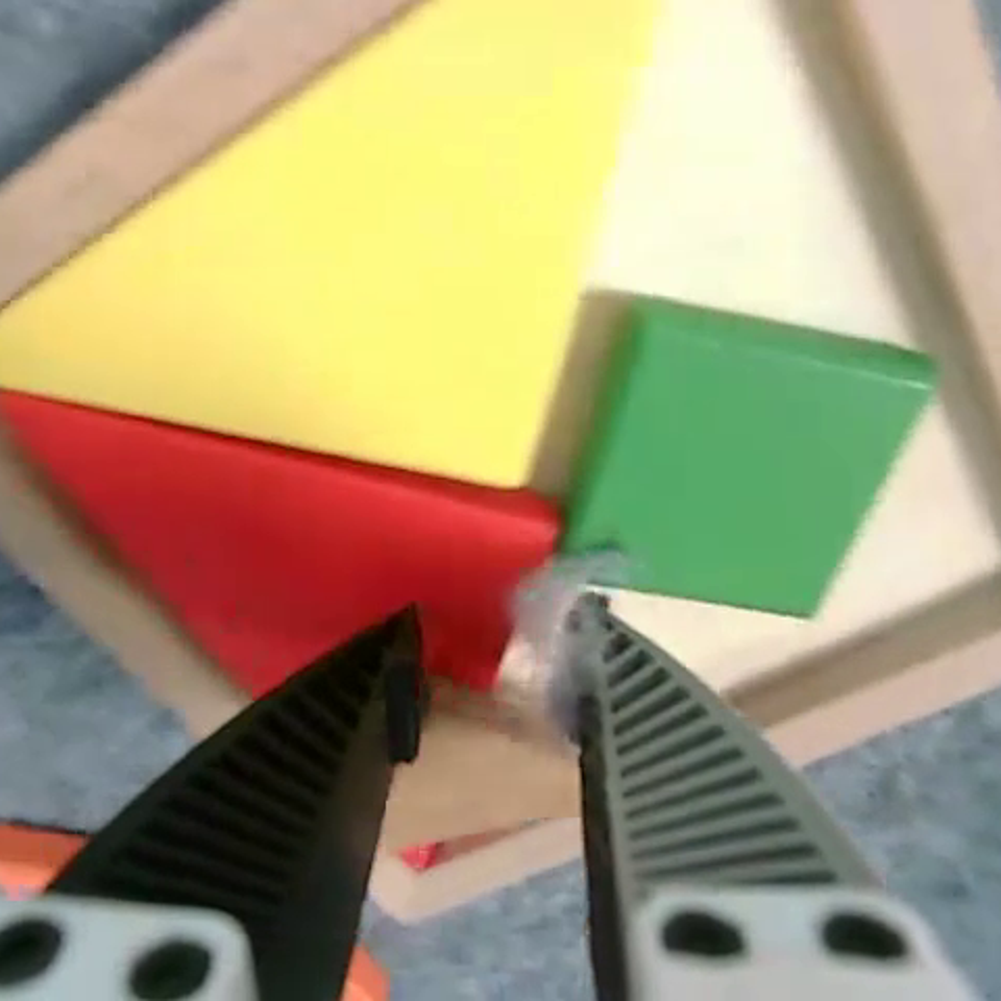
What would you say the width of the green square seen at [733, 449] is?
Answer:
0.035 m.
Would you say the square wooden tray seen at [935, 207] or the red triangle seen at [263, 543] is farther from the camera?
Answer:
The red triangle.
